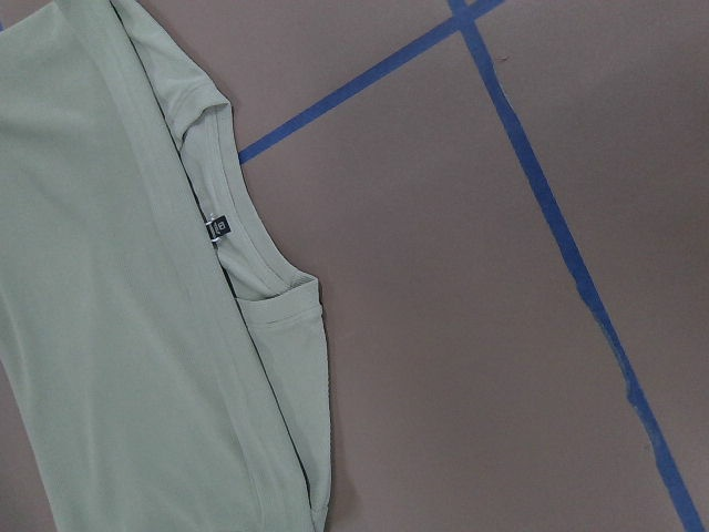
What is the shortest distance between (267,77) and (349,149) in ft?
0.292

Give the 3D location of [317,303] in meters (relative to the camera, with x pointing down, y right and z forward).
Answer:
(0.028, -0.028, 0.371)

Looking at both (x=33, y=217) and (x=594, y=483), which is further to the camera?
(x=33, y=217)

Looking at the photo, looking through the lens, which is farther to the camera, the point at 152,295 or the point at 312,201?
the point at 152,295

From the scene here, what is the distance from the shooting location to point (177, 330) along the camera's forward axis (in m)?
0.427

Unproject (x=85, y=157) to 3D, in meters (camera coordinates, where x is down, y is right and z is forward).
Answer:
(-0.096, -0.243, 0.461)

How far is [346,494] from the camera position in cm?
37.4

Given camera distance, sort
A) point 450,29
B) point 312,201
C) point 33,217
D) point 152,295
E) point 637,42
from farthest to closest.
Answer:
1. point 33,217
2. point 152,295
3. point 312,201
4. point 450,29
5. point 637,42

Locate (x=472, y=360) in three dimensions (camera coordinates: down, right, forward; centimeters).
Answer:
(6.3, 7.6, 33.5)

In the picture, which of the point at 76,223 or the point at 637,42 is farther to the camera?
the point at 76,223

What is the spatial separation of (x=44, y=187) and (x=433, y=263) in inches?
14.94

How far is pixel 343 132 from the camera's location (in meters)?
0.364

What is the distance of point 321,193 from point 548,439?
0.223 m

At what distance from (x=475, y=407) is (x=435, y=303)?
0.238 ft

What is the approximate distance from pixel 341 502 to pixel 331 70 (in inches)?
12.35

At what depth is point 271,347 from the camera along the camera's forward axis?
391mm

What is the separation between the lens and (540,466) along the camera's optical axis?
32.1 centimetres

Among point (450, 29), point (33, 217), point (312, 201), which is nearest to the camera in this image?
point (450, 29)

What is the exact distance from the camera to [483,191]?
32.9cm

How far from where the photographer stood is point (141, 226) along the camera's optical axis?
43.9cm

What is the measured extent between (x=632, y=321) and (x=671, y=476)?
9.1 cm

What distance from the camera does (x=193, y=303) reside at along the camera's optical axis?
0.419m

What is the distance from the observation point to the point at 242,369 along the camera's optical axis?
0.402 m
